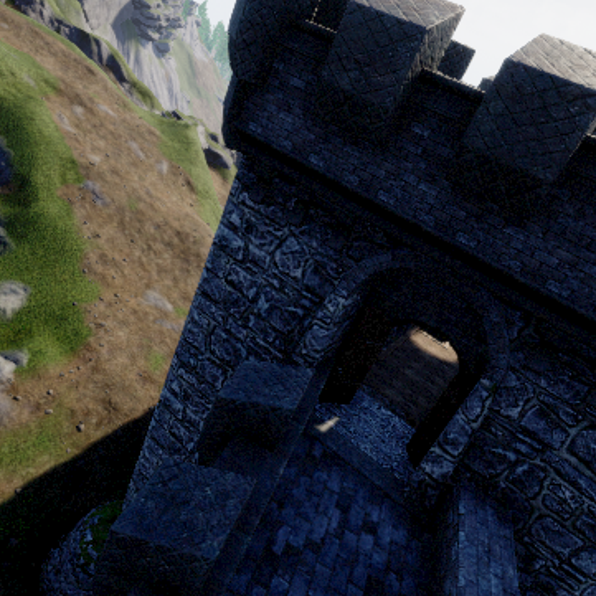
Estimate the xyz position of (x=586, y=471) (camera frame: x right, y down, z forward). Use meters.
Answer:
(4.65, 2.82, 9.13)

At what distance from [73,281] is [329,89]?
2392 cm

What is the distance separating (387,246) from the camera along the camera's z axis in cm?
992

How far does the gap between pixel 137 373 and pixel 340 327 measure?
1607 cm

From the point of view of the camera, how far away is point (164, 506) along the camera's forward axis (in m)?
6.26

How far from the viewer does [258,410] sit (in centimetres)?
846

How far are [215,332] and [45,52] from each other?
143 feet

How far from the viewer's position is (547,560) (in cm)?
979

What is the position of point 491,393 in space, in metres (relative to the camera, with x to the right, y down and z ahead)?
(3.28, 1.65, 9.50)

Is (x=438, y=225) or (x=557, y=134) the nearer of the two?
(x=557, y=134)

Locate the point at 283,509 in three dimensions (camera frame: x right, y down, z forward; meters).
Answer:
(-0.29, 3.65, 9.16)

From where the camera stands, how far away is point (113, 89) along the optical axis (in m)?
46.1

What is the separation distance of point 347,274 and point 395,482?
14.1 ft

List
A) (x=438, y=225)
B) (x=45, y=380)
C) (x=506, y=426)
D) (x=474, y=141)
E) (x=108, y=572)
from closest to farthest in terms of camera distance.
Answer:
1. (x=108, y=572)
2. (x=474, y=141)
3. (x=438, y=225)
4. (x=506, y=426)
5. (x=45, y=380)

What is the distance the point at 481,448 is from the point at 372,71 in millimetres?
6763

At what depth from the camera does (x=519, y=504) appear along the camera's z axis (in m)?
9.80

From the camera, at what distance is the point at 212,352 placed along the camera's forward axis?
12.7m

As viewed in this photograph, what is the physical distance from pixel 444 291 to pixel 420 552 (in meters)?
4.83

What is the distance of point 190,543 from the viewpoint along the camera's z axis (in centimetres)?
574

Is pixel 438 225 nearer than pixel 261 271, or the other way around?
pixel 438 225

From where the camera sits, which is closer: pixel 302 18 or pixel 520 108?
pixel 520 108

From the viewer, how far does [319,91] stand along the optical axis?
892 centimetres

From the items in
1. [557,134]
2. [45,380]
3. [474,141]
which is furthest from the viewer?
[45,380]
